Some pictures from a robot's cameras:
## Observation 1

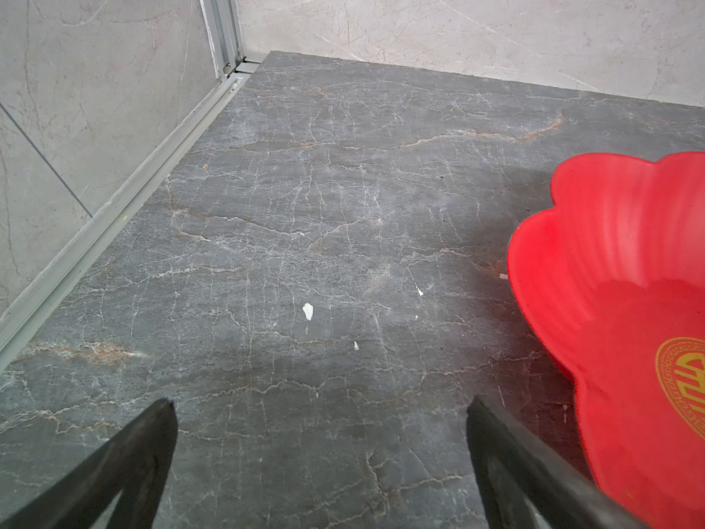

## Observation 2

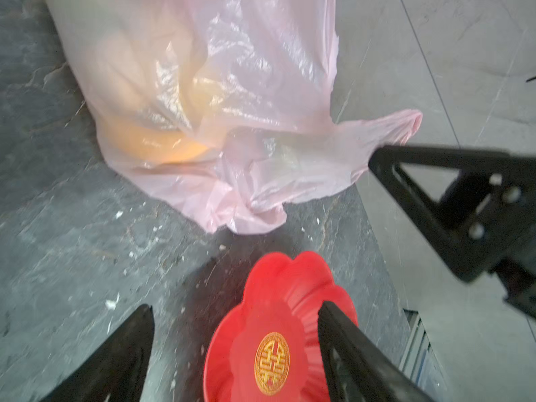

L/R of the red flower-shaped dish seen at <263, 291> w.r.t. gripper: right
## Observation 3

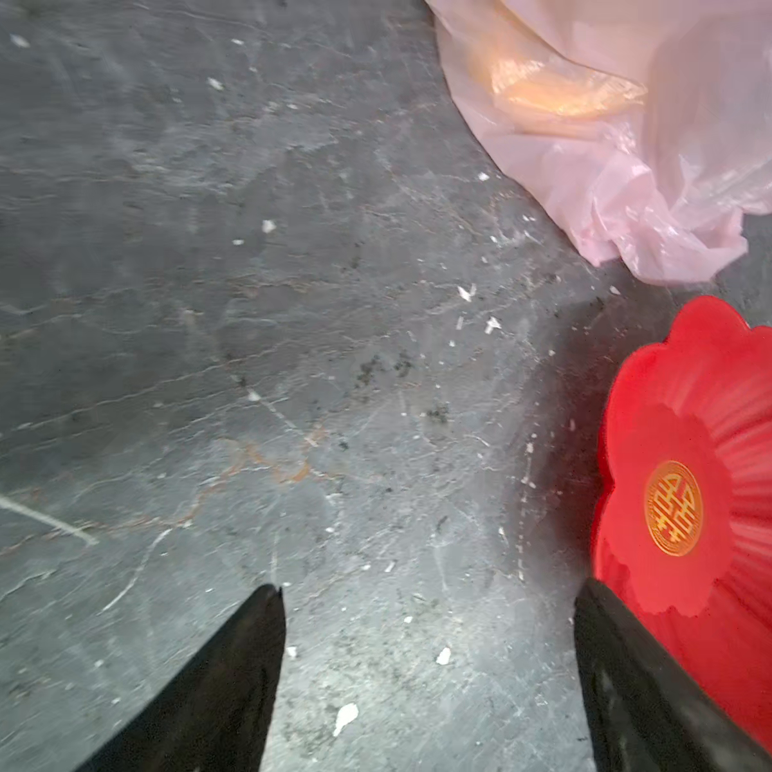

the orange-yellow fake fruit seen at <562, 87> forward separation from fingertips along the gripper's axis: 25.9 centimeters
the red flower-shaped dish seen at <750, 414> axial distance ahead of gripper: 21.3 centimeters
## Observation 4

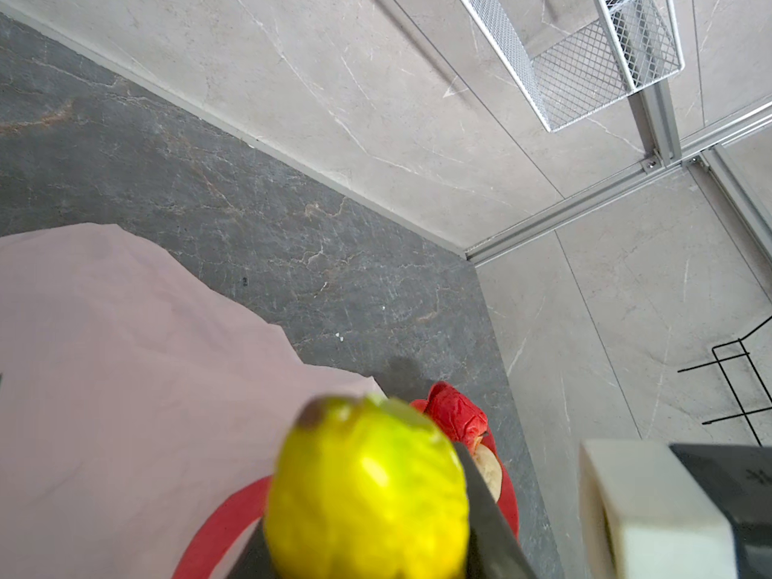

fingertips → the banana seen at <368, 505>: 3.8 centimeters
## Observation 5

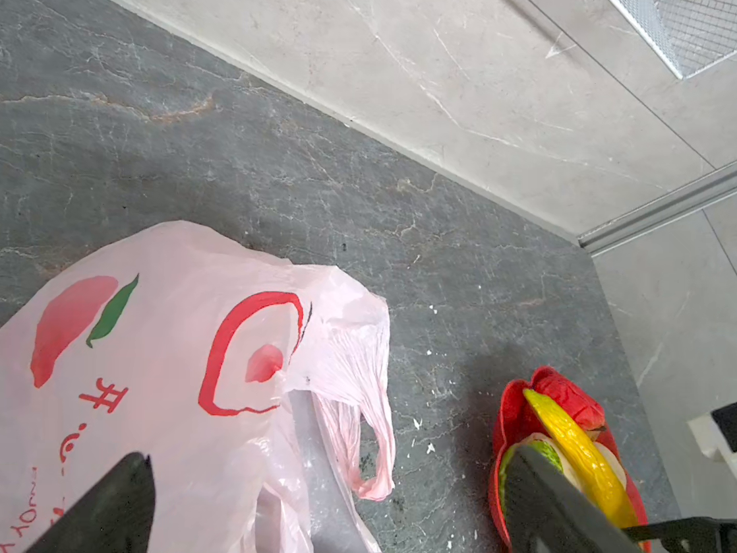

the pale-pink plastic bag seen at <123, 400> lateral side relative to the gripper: left
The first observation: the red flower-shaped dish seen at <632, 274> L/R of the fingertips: right
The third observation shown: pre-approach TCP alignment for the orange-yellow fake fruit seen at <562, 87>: right: 8.8 centimeters, up: 11.3 centimeters
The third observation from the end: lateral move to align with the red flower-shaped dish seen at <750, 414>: right: 24.6 centimeters
